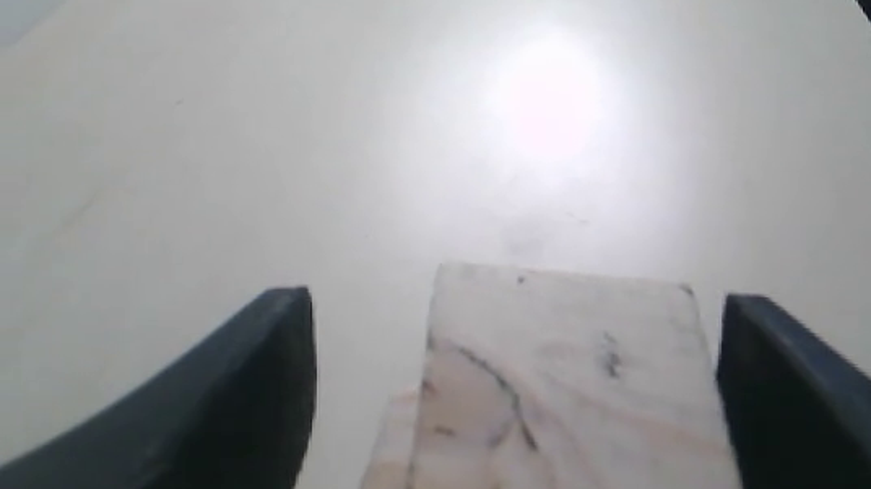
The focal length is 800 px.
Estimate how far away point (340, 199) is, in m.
0.481
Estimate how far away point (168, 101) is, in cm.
54.6
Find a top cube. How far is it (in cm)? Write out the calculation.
Position in the image: (561, 398)
Opposite edges: (416, 413), (722, 413)
Apparent size = 722 - 416 = 306 px
True size: about 3.9 cm
Distance = focal length * true size / apparent size = 800 * 3.9 / 306 = 10.2 cm
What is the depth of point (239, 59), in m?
0.601
